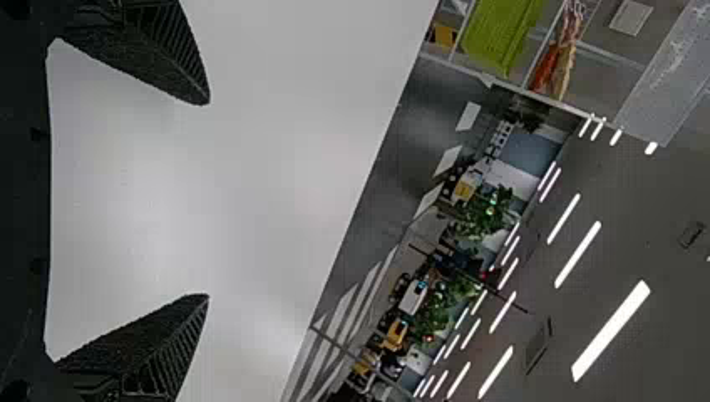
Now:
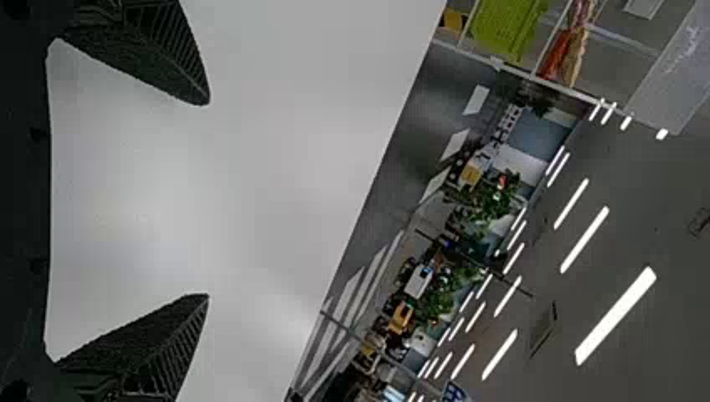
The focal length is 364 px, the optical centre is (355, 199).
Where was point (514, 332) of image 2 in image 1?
[510, 349]
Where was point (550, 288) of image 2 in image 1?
[545, 304]
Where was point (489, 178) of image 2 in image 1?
[482, 193]
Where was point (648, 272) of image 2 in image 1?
[642, 285]
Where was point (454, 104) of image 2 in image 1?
[446, 120]
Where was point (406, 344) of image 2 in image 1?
[401, 362]
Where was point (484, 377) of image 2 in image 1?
[481, 395]
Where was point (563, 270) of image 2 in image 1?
[557, 285]
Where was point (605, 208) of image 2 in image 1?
[597, 223]
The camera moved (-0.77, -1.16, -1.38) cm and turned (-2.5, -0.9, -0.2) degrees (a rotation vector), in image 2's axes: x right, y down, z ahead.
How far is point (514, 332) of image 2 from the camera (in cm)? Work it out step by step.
Match in image 1: (510, 349)
Lens distortion: small
With the camera's turn undone = (510, 349) rotated by (2.5, 0.9, 0.2) degrees = (514, 332)
Disparity in x = 514 - 514 = 0 px, too small to triangulate
Depth by eye ≈ 618.9 cm
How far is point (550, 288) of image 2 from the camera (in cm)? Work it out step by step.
Match in image 1: (545, 304)
Lens distortion: small
With the camera's turn undone = (545, 304) rotated by (2.5, 0.9, 0.2) degrees = (550, 288)
Disparity in x = 550 - 550 = 0 px, too small to triangulate
Depth by eye ≈ 579.1 cm
